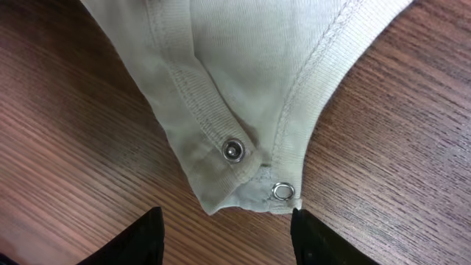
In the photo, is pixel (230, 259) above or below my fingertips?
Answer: below
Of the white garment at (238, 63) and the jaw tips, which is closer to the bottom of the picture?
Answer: the jaw tips
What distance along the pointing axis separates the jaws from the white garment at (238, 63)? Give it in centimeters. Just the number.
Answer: 1.6
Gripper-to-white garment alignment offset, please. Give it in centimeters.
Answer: 0.2 to the right, then 5.8 up
